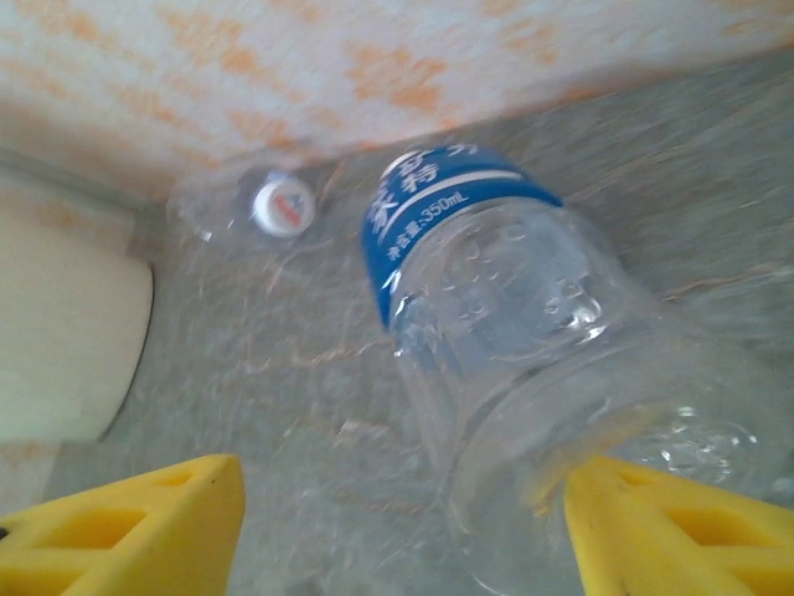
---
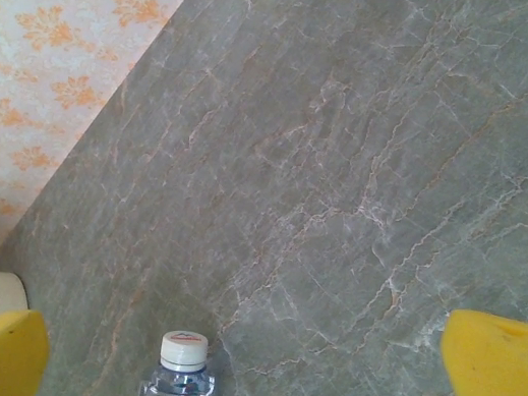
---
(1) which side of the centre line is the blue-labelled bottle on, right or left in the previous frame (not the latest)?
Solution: right
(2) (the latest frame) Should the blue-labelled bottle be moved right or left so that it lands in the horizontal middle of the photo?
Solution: right
